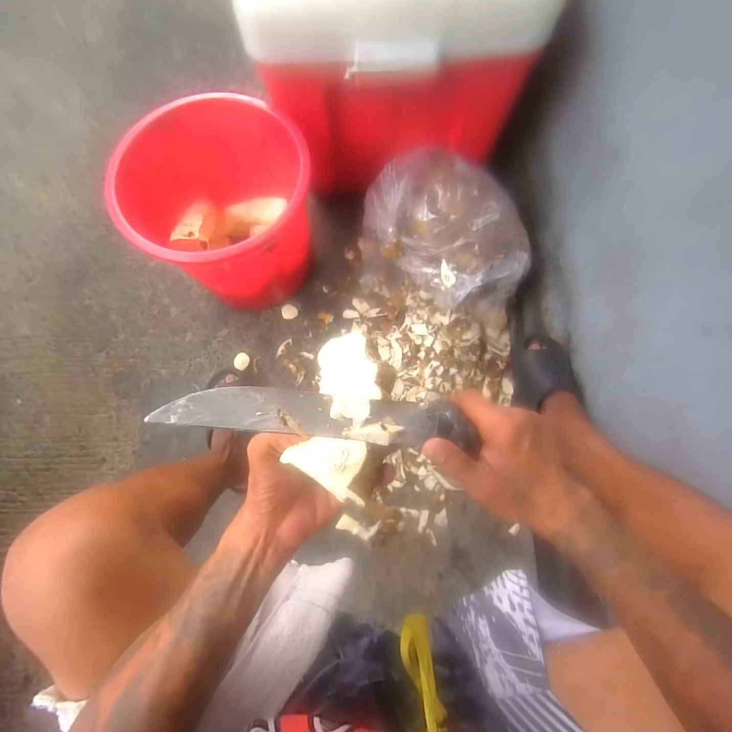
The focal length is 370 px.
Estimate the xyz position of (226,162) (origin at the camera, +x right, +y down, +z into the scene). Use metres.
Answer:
(-0.270, -0.392, 0.723)

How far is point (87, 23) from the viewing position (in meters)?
1.045

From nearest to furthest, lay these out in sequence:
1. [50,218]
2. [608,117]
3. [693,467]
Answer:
[693,467] < [608,117] < [50,218]

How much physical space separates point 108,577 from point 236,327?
1.950ft

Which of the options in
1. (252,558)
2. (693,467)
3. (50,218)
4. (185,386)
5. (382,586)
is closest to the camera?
(252,558)

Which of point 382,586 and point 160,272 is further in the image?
point 160,272

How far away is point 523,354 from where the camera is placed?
27.03 inches

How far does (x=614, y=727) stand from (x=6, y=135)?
1.565 meters

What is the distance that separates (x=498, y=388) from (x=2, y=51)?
1.574 meters

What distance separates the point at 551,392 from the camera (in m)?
0.635

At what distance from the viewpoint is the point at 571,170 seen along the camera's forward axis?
2.226ft

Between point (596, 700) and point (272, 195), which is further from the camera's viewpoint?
point (272, 195)

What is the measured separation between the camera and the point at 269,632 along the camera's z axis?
36.5 centimetres

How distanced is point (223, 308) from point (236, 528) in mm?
628

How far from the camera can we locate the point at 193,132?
65.8 cm

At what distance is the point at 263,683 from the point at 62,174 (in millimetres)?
1158

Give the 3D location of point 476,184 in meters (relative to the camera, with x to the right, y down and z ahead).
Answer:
(0.193, -0.318, 0.657)

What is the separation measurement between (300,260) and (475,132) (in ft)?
1.349

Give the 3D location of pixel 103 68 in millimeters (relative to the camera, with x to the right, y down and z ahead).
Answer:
(-702, -796, 1002)

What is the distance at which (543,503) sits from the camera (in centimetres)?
28.2

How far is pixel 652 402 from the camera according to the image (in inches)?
20.30

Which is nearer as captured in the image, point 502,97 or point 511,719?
point 511,719

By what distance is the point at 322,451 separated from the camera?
10.62 inches
